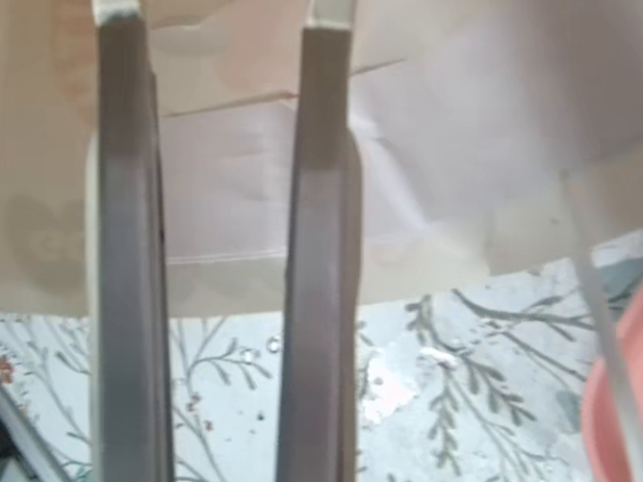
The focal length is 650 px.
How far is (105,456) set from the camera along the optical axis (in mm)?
70

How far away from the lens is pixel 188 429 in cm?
26.9

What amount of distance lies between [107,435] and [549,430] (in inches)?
6.68

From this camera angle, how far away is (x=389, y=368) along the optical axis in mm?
229

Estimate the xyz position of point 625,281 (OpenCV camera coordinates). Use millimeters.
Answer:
(83, 9, 198)

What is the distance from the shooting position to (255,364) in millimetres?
252

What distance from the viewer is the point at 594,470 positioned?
0.629 feet

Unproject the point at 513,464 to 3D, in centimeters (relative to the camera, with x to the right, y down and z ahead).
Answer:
(5.6, 6.3, 21.6)

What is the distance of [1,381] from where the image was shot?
318 mm

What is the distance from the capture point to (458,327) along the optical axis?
0.717 ft

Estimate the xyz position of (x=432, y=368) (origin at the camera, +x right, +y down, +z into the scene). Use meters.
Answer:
(0.034, 0.038, 0.223)

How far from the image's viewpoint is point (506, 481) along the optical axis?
0.713 ft

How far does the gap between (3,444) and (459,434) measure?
0.23 metres

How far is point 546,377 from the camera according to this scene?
209 mm
